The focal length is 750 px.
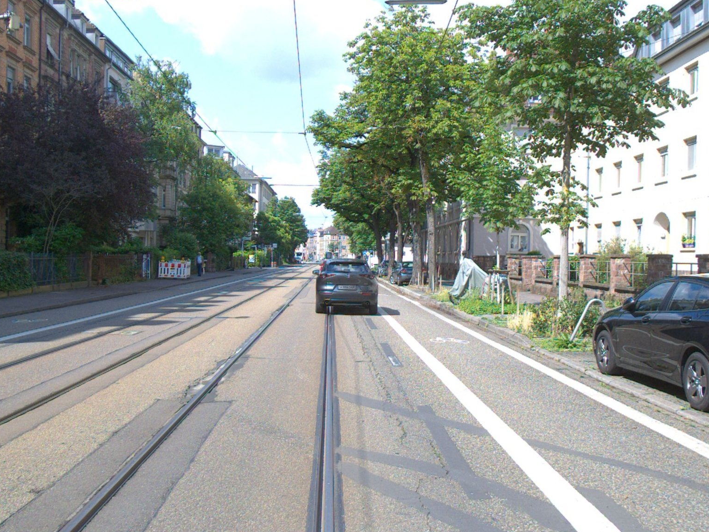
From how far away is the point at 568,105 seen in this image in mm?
15453

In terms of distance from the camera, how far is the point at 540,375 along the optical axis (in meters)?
10.7

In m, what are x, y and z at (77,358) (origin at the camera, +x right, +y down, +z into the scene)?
(-4.21, 1.33, 11.34)

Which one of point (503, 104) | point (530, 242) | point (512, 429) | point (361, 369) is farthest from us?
point (530, 242)

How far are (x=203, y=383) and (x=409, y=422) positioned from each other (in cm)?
322

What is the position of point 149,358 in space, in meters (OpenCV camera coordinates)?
(-3.13, 1.34, 11.37)

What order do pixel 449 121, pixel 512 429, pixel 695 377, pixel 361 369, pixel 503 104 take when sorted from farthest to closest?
pixel 449 121 > pixel 503 104 > pixel 361 369 > pixel 695 377 > pixel 512 429

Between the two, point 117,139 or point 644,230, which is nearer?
point 117,139

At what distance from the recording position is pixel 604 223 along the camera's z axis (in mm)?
41423

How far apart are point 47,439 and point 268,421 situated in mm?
1993

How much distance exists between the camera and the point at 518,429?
7.04 m

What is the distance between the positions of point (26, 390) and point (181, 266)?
1566 inches

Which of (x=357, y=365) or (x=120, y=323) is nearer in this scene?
(x=357, y=365)

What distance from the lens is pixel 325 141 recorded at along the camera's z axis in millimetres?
41607

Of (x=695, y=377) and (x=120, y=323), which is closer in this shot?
(x=695, y=377)

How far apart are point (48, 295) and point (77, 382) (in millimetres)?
20060

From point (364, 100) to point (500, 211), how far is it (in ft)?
51.0

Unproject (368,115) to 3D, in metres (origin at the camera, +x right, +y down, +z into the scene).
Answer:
(0.67, -6.77, 35.33)

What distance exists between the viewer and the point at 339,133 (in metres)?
40.2

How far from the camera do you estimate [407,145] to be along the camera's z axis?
36.7 meters

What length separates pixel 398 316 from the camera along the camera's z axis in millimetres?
21013

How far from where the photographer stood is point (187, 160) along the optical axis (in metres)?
49.4

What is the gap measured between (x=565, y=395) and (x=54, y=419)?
570 cm
